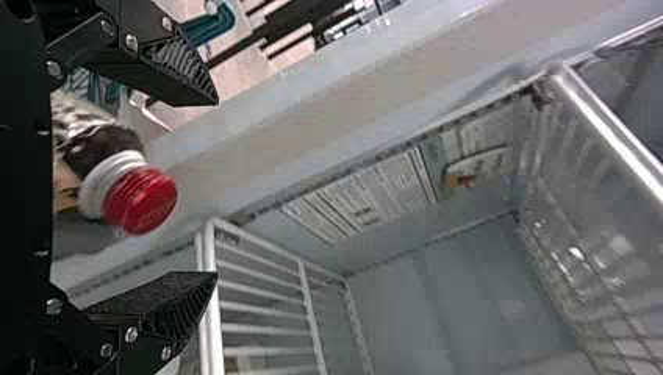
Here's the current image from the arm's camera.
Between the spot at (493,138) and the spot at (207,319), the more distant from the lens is the spot at (493,138).
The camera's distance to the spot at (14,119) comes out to 3.0 inches.
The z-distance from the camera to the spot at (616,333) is 12.4 inches.
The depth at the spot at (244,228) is 13.1 inches.
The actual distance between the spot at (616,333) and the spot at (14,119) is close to 17.3 inches.
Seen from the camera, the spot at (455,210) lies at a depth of 17.3 inches.
